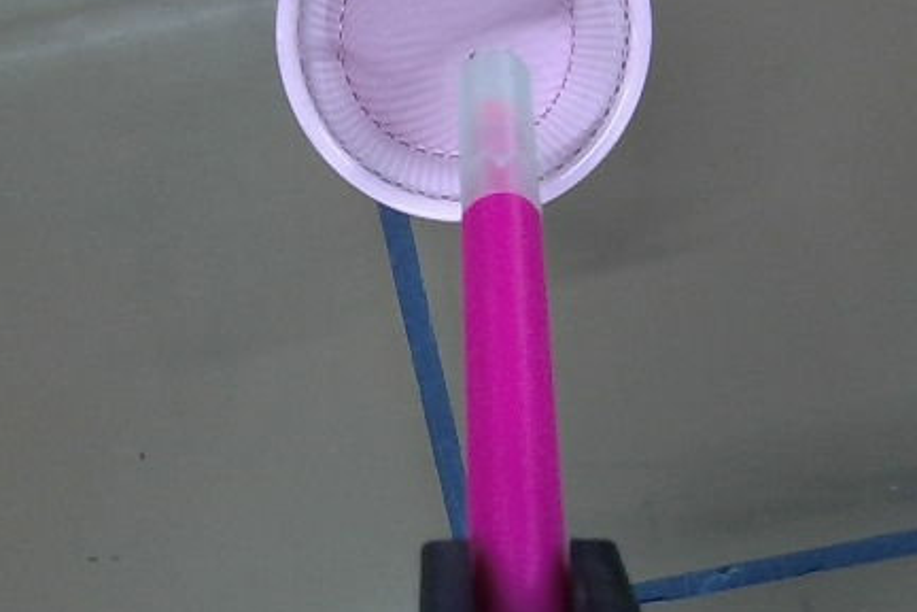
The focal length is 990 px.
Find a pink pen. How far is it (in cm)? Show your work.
Location: (518, 545)
Edges: (468, 405), (553, 400)
Size in the image = √((553 - 468)² + (405 - 400)²) = 85 px
True size ≈ 1.4 cm
Depth = focal length × true size / size in the image = 990 × 1.4 / 85 = 16.3 cm
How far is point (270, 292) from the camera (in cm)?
35.0
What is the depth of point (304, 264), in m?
0.348
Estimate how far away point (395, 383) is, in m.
0.357
